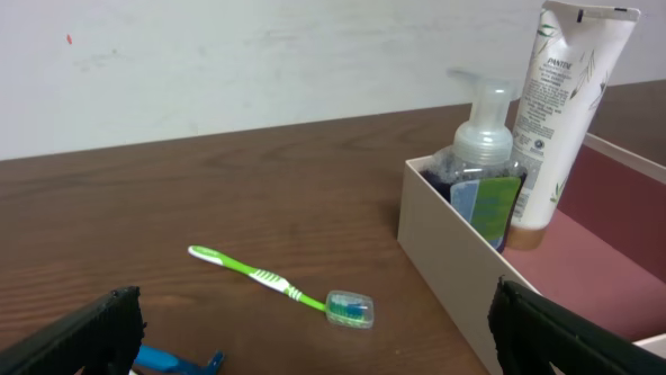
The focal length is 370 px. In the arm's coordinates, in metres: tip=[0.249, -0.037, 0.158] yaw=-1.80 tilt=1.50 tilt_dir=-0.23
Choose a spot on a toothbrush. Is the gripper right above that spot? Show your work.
Toothbrush: at (267, 278)
Spot straight below the gripper: below the image
Gap right in the image ≈ -0.040 m
Gap up in the image ≈ 0.161 m
Image right, in the arm's axes = (cos(yaw), sin(yaw)) = (cos(-1.80), sin(-1.80)) = (-0.227, -0.974)
Image up, in the arm's axes = (-sin(yaw), cos(yaw)) = (0.974, -0.227)
Move = gap right * image right + gap up * image up = -0.040 * (-0.227, -0.974) + 0.161 * (0.974, -0.227) = (0.166, 0.002) m
New position = tip + move = (0.249, -0.037) + (0.166, 0.002) = (0.415, -0.035) m
Distance to move = sqrt(0.166^2 + 0.002^2) = 0.166 m
Lined up (within 0.02 m)? 0.166 >= 0.02, so no
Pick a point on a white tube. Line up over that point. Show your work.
White tube: at (584, 32)
Spot straight below the gripper: below the image
Gap right in the image ≈ 0.194 m
Gap up in the image ≈ 0.203 m
Image right, in the arm's axes = (cos(yaw), sin(yaw)) = (cos(-1.80), sin(-1.80)) = (-0.227, -0.974)
Image up, in the arm's axes = (-sin(yaw), cos(yaw)) = (0.974, -0.227)
Move = gap right * image right + gap up * image up = 0.194 * (-0.227, -0.974) + 0.203 * (0.974, -0.227) = (0.154, -0.235) m
New position = tip + move = (0.249, -0.037) + (0.154, -0.235) = (0.403, -0.272) m
Distance to move = sqrt(0.154^2 + (-0.235)^2) = 0.281 m
Lined up before the move (within 0.02 m)? 0.281 >= 0.02, so no
